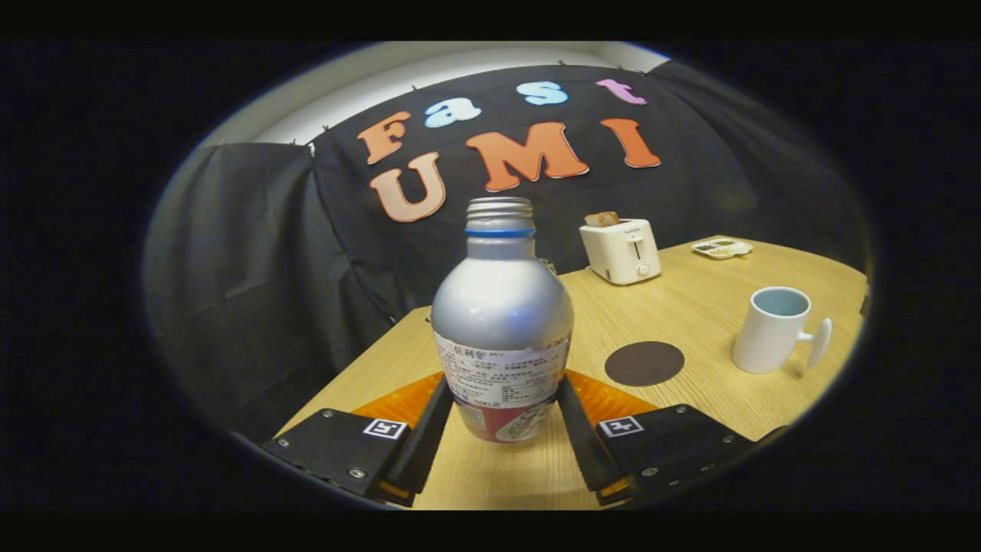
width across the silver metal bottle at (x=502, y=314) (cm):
6
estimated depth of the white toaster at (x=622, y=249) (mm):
446
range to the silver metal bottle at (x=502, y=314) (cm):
9
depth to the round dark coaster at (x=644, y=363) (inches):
9
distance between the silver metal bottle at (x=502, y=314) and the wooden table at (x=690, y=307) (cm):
36
